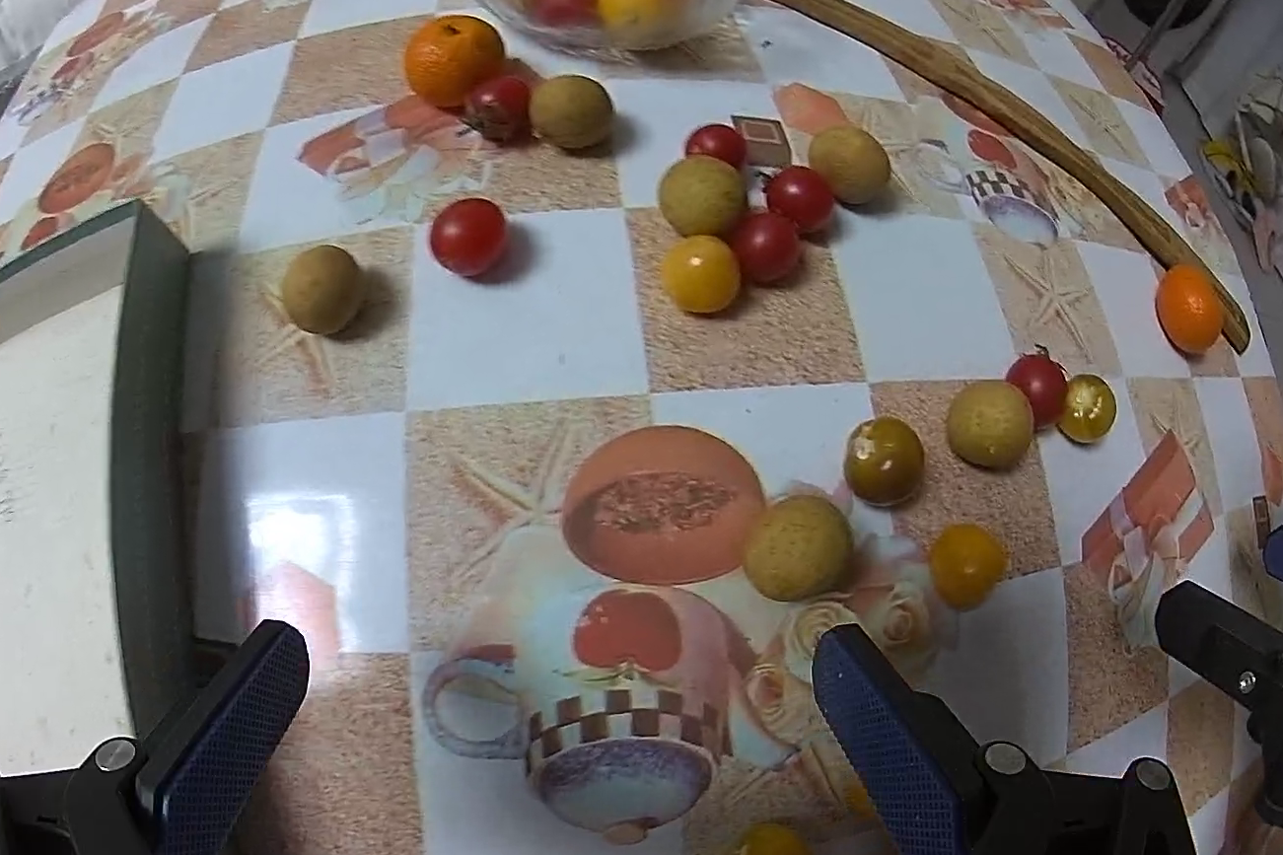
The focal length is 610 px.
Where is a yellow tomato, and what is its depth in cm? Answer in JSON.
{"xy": [701, 277], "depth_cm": 15.4}
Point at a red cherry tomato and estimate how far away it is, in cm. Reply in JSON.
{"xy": [471, 229], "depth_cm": 15.7}
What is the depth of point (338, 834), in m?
0.131
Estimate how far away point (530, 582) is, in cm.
14.8
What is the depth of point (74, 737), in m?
0.132
